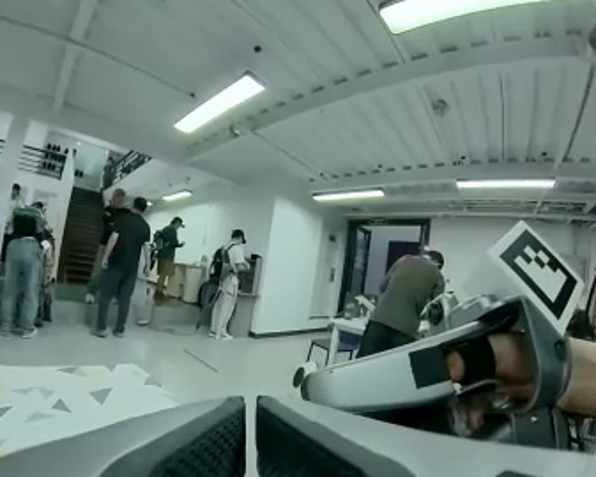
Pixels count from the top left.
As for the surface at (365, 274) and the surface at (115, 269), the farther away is the surface at (365, 274).
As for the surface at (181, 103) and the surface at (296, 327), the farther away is the surface at (296, 327).
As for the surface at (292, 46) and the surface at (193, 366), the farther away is the surface at (193, 366).
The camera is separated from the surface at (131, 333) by 2.9 meters.
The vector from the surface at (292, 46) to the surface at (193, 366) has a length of 3.1 meters.
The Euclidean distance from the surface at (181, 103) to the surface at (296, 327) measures 4.1 meters.
